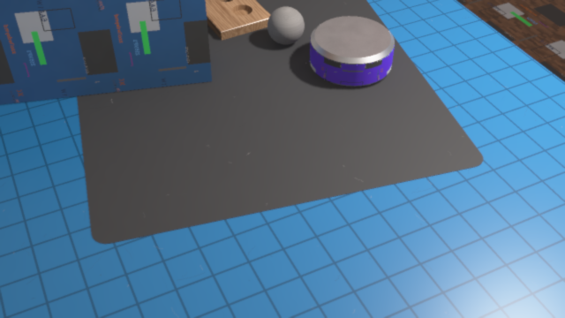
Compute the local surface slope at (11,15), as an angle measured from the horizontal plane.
90 degrees
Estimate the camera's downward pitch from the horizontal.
43 degrees
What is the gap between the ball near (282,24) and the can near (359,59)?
1.8 centimetres
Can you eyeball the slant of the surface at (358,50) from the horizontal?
0 degrees
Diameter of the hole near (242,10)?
2.4 centimetres
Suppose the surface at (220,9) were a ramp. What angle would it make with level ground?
0 degrees
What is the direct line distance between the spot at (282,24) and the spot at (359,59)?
10.0 centimetres
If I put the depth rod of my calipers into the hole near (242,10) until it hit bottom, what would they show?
0.7 centimetres
